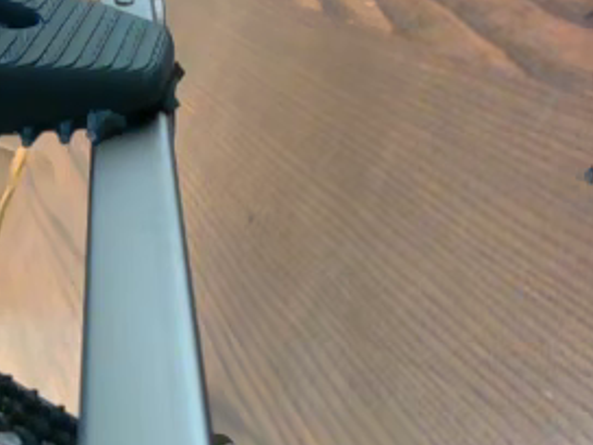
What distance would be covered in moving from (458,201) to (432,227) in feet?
0.045

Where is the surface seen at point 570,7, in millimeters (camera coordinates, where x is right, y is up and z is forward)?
(87, 70, 258)

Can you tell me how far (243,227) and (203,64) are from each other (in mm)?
141

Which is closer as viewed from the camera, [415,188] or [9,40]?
[9,40]

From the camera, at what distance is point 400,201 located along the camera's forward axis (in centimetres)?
29.5

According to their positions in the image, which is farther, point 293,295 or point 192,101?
point 192,101

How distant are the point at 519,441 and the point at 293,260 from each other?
0.446 feet

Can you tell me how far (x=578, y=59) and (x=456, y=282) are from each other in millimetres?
80

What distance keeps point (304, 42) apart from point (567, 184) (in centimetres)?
17.7

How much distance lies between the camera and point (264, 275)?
0.353 meters

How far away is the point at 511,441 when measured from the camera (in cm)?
23.2

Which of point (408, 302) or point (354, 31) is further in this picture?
point (354, 31)

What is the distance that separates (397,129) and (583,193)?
0.088 metres

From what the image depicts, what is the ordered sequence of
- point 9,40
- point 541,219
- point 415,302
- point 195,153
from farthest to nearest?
point 195,153 → point 415,302 → point 541,219 → point 9,40

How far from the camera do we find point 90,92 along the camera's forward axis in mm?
68

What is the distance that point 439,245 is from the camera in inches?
10.77

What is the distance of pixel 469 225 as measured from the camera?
0.266 m

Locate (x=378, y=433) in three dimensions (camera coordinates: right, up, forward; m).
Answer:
(0.029, -0.078, 0.272)

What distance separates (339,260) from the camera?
0.313 m

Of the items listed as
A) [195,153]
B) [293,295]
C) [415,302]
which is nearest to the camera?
[415,302]

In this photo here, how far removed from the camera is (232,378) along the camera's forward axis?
35.1 centimetres

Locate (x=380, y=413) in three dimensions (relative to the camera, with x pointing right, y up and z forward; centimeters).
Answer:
(3.0, -7.1, 27.4)

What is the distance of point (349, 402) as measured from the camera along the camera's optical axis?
0.288 metres
